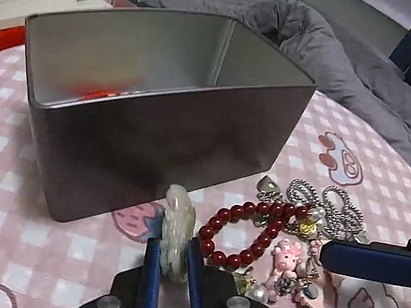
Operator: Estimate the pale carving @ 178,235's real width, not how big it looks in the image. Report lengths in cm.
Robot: Looks like 1.3 cm.
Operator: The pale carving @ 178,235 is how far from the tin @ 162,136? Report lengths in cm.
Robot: About 4.2 cm, straight-line.
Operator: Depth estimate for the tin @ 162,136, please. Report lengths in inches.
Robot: It's 4.7 in away.
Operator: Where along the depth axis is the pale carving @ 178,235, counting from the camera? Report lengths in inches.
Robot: I'd estimate 4.9 in.
